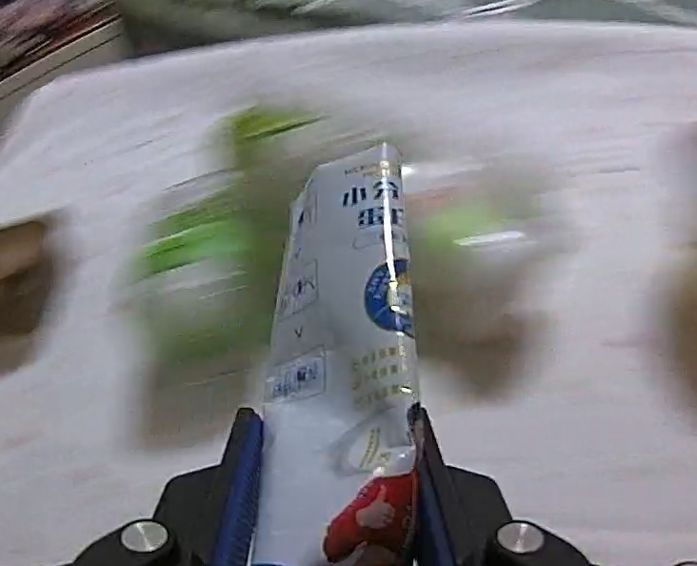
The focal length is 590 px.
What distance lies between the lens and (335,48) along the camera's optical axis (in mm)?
395

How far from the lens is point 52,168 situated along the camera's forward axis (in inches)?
15.44

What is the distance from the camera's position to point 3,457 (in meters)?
0.214

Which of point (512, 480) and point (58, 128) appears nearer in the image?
point (512, 480)

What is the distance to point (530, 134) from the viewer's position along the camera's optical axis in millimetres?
311

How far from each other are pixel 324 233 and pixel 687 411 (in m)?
0.144

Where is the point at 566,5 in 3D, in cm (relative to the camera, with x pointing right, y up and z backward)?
(40.0, 50.3, -92.9)

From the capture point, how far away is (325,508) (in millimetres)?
97

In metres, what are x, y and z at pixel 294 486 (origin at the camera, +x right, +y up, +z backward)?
(-0.010, -0.037, -0.103)

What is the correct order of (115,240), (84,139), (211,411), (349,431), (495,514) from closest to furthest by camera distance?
(495,514) → (349,431) → (211,411) → (115,240) → (84,139)

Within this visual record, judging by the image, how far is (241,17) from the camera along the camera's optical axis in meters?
1.291

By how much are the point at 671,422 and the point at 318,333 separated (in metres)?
0.136

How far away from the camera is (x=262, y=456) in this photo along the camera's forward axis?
110 mm

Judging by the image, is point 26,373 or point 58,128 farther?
point 58,128

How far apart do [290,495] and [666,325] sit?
173 millimetres

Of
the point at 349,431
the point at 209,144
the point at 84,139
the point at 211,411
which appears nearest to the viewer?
the point at 349,431

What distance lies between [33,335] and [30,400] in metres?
0.043

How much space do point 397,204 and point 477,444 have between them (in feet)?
0.310

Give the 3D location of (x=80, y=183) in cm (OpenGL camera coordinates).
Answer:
(-18.2, 6.8, -36.6)

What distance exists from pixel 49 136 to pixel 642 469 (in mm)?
462

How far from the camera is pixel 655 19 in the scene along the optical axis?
2.755ft

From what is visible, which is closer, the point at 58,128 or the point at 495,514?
the point at 495,514

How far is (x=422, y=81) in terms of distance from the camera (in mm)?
361
